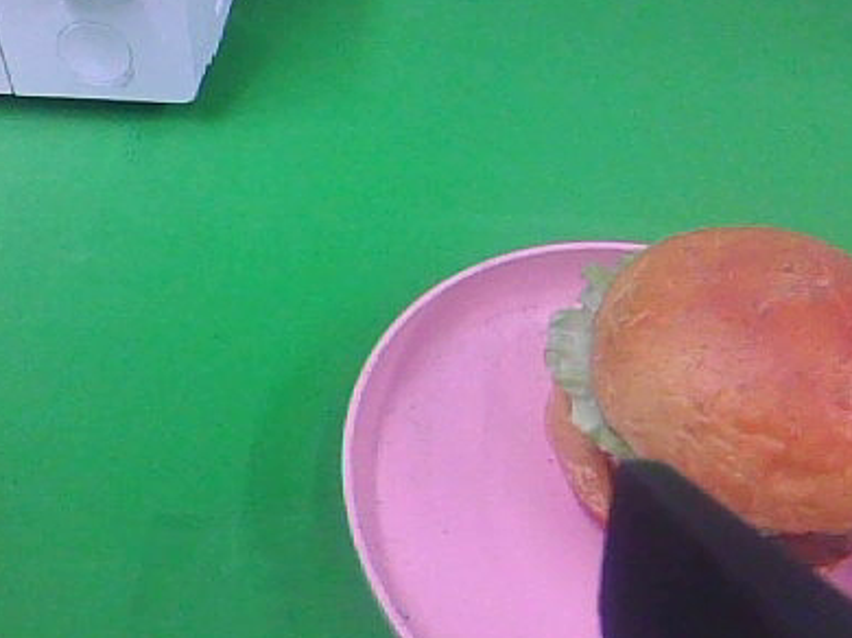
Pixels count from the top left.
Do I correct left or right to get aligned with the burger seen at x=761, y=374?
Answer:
Right.
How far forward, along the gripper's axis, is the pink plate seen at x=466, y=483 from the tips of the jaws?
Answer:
~0.235 m.
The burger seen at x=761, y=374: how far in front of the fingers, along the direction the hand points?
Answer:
~0.165 m.
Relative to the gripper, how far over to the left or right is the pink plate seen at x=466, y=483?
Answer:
Right 0.064 m.
